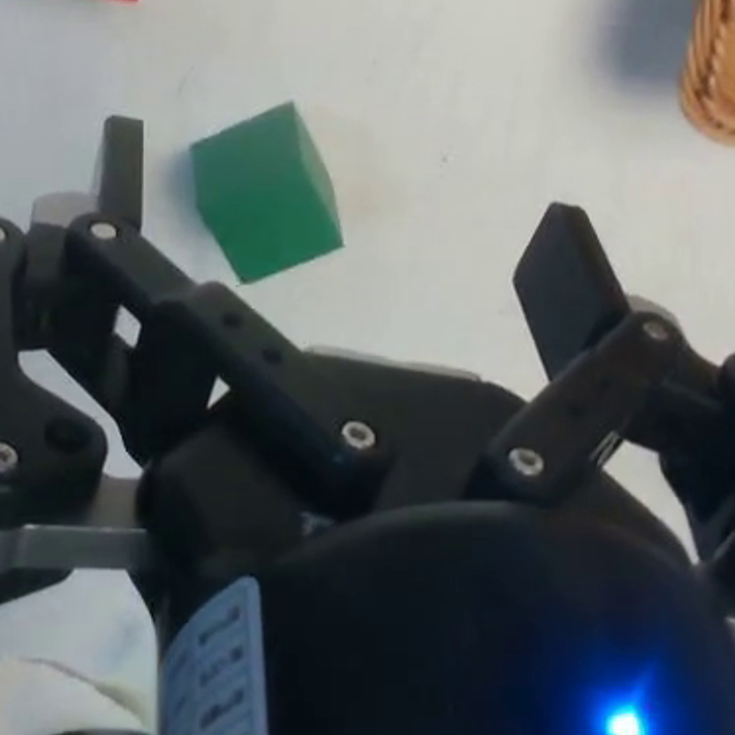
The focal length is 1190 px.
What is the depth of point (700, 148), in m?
0.548
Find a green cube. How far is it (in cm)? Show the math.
Pixel: (260, 177)
Endpoints: (234, 125), (295, 264)
Span in the image = √((295 - 234)² + (264 - 125)²) = 152 px
Physical span ≈ 6.8 cm
Depth = focal length × physical span / span in the image = 1190 × 6.8 / 152 = 53.2 cm
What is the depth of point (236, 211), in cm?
50.7
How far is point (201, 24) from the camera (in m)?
0.504
